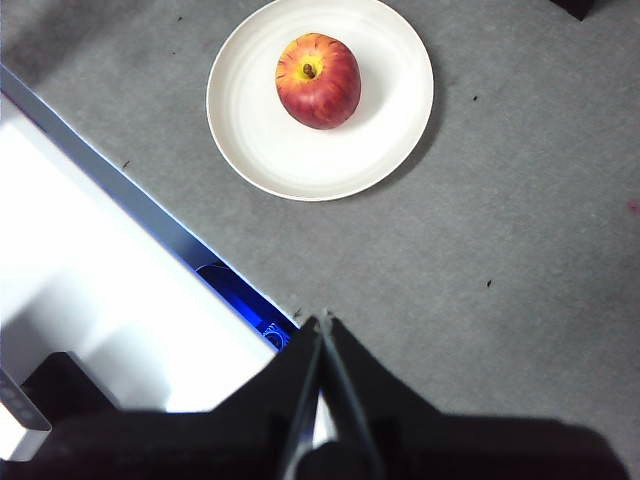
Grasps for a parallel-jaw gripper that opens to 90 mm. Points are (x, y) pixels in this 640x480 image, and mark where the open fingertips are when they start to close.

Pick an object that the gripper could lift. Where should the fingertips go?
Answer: [[269, 102], [371, 73]]

